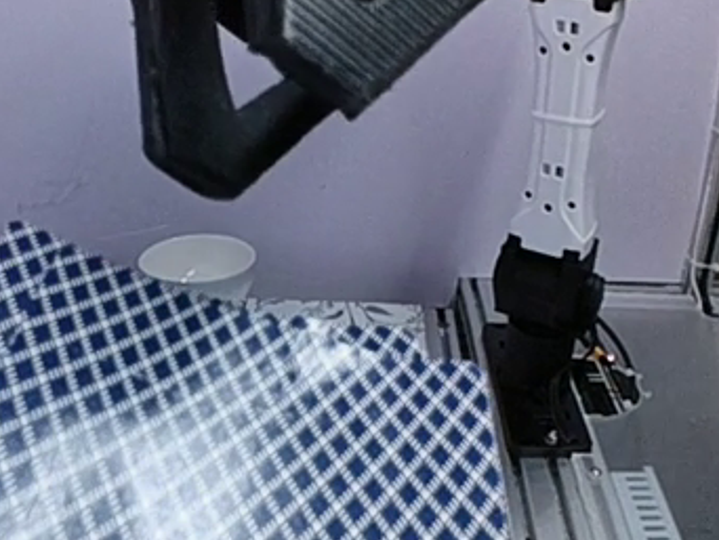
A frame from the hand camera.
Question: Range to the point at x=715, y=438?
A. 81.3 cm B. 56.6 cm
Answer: B.

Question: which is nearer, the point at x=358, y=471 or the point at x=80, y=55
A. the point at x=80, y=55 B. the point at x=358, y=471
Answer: B.

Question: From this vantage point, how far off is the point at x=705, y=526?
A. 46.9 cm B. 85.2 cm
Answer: A.

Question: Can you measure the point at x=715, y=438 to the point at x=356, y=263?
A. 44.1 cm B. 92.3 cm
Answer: A.

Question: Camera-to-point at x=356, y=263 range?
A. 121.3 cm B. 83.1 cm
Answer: B.

